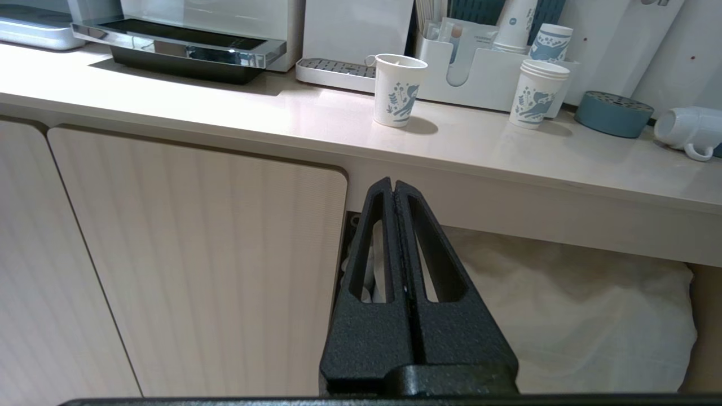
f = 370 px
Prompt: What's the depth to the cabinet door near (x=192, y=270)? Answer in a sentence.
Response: That's 600 mm.

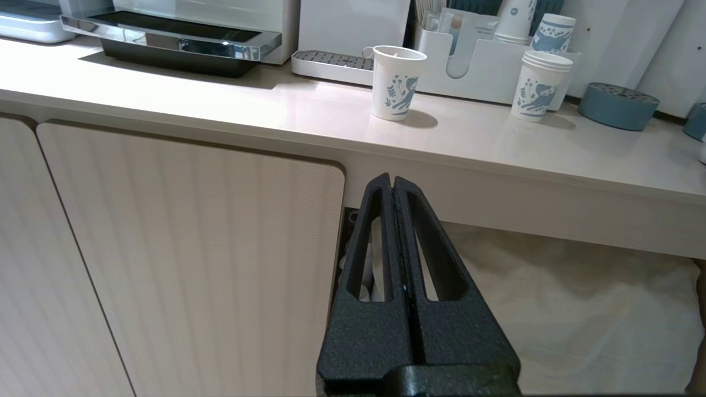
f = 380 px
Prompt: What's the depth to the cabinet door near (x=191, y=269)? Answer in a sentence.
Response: That's 603 mm.

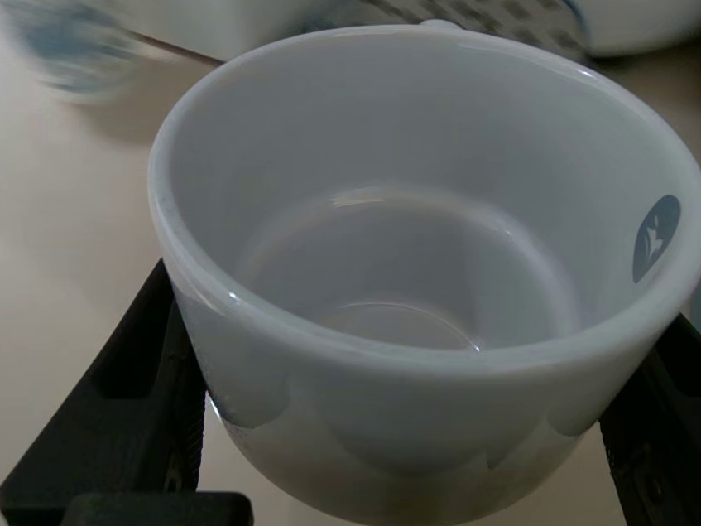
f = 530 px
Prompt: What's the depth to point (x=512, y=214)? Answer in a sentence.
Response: That's 124 mm.

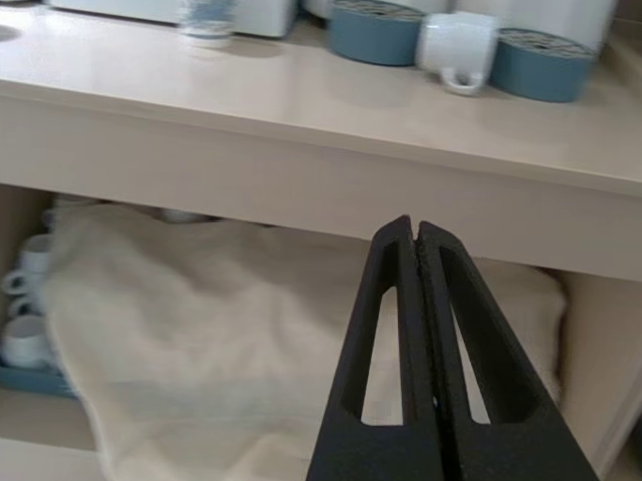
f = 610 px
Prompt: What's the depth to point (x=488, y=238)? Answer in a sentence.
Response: That's 563 mm.

